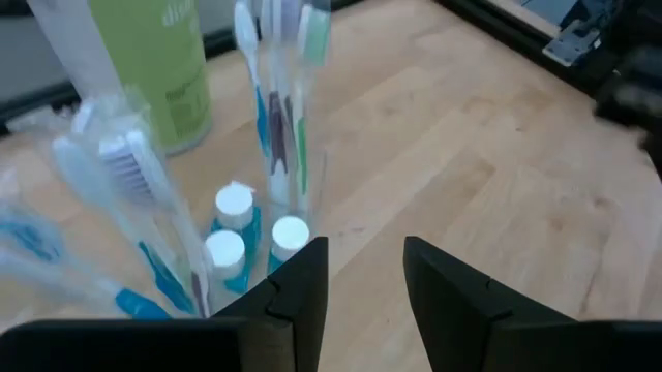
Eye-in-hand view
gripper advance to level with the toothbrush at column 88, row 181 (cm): 2.6
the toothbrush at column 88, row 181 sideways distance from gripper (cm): left by 10.6
